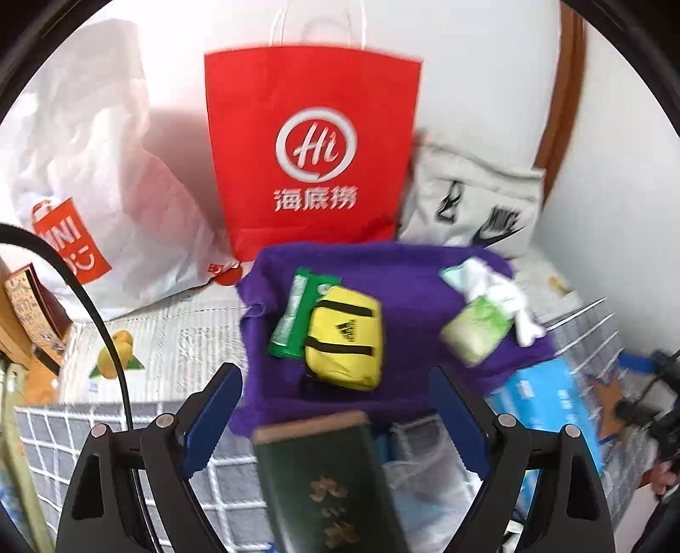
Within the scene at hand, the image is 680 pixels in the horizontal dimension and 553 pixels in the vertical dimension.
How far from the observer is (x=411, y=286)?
0.33m

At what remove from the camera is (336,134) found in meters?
0.24

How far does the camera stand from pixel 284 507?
11.4 centimetres

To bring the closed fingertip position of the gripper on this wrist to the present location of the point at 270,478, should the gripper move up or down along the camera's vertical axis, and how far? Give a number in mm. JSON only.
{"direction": "down", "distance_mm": 76}

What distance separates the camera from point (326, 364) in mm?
211

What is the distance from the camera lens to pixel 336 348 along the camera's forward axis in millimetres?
227

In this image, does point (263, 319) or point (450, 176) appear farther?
point (450, 176)

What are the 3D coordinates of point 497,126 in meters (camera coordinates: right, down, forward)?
(0.355, -0.368, 0.398)

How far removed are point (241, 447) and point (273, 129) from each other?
29.8 centimetres

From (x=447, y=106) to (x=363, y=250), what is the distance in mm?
340

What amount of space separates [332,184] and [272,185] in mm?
69

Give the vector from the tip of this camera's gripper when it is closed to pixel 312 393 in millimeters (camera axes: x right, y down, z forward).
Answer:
(-20, 51, 87)

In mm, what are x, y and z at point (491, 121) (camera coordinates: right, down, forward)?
(332, -370, 387)

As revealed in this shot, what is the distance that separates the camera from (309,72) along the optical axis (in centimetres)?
18.3

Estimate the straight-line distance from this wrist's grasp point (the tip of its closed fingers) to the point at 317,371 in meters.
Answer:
0.08

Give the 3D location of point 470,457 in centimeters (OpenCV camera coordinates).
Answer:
(4.5, 5.4, 6.6)

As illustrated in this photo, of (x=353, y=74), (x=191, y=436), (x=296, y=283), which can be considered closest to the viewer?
(x=191, y=436)

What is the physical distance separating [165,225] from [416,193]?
1.064 ft

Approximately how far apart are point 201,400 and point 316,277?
250 millimetres

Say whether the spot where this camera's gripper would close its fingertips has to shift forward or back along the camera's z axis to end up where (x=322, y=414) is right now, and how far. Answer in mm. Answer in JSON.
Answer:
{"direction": "forward", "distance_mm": 34}

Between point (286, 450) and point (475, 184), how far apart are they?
1.302 feet

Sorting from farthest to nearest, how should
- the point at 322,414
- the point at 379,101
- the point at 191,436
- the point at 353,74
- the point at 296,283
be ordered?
the point at 296,283 → the point at 379,101 → the point at 353,74 → the point at 322,414 → the point at 191,436

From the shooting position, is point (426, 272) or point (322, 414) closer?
point (322, 414)

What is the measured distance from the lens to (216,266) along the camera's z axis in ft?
1.04

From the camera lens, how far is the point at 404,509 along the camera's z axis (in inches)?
6.17

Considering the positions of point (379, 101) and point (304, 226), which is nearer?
point (379, 101)

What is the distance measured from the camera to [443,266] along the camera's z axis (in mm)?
355
